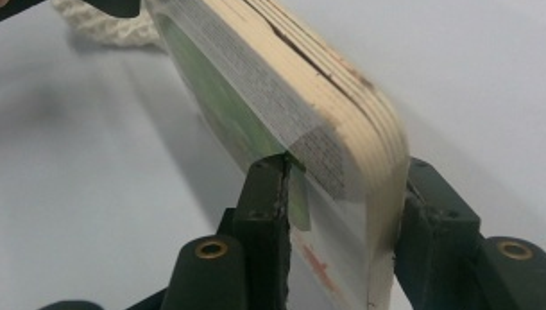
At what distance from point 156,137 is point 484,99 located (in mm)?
205

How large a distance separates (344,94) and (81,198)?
22.1 cm

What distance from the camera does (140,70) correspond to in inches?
12.30

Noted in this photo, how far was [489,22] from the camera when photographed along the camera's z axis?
0.26 metres

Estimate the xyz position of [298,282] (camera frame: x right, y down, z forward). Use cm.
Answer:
(1.2, 6.0, 18.2)

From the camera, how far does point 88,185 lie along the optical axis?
0.25 metres

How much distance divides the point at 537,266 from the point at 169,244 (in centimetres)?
18.2

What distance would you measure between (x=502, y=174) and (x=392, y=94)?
80 mm

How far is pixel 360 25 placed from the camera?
0.28 m

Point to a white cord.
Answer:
(99, 29)

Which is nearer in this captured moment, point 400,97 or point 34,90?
point 400,97

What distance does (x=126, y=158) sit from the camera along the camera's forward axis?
258 mm

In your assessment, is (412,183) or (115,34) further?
(115,34)

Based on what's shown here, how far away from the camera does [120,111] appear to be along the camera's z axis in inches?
11.34

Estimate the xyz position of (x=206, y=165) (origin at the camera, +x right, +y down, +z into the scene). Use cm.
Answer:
(-3.9, 0.7, 23.8)

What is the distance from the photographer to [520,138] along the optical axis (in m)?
0.20

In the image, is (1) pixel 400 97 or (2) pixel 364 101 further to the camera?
(1) pixel 400 97

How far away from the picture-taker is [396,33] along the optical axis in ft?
0.89
